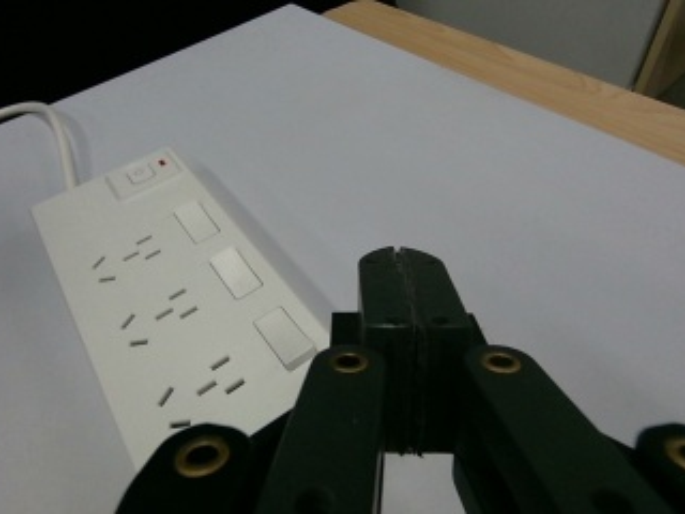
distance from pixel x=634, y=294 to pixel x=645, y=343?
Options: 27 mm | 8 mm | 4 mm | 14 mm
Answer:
27 mm
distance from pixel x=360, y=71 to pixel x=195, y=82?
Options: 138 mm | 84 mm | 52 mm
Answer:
138 mm
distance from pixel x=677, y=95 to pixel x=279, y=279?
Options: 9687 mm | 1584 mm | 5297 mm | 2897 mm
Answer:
1584 mm
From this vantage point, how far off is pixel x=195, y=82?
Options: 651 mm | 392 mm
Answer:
392 mm
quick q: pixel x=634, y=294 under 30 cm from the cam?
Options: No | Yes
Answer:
Yes
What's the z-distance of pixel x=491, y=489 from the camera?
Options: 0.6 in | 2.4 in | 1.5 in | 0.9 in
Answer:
2.4 in
